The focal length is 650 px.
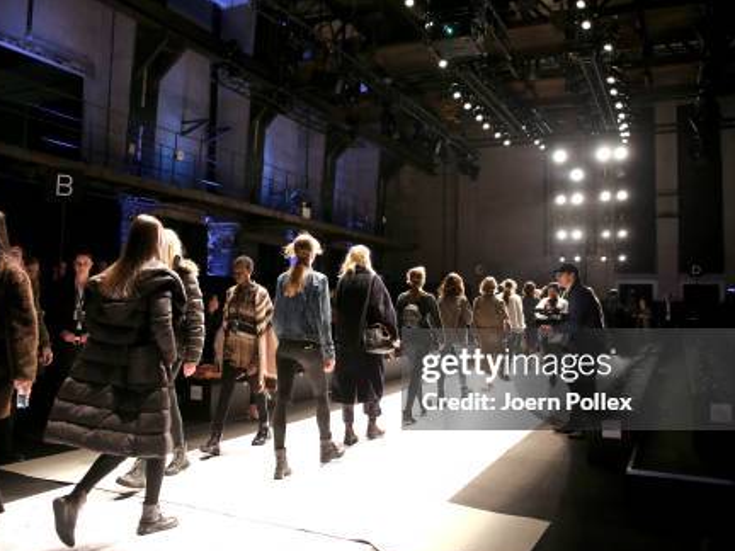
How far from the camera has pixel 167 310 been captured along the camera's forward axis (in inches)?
113

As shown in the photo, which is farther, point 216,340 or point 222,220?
point 222,220

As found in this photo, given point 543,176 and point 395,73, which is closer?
point 395,73

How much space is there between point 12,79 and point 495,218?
1421 cm

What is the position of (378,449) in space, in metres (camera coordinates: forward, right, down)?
(5.18, 0.08, 1.37)

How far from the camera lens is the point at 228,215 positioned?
14.2m

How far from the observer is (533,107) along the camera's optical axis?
53.6ft

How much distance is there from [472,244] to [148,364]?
18.5m

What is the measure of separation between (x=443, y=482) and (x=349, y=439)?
1076 millimetres

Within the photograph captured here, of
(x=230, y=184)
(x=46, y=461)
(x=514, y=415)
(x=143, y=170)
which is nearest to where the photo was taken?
(x=46, y=461)

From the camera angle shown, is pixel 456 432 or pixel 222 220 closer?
pixel 456 432

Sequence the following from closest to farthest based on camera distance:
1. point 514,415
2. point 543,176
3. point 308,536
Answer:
point 308,536 → point 514,415 → point 543,176

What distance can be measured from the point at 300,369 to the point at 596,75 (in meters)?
9.39

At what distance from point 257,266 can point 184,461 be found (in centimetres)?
1182

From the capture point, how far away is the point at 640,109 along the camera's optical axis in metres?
18.4

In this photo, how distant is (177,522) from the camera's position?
3190 millimetres

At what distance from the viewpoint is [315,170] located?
18.3m

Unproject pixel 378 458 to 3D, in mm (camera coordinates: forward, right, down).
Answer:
(4897, 75, 1361)

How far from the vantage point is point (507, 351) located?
29.9 ft

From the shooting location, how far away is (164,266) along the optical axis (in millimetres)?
2943

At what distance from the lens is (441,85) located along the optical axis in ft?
50.8

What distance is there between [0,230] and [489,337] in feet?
19.8

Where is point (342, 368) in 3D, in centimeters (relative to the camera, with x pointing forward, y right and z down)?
(514, -20, 73)
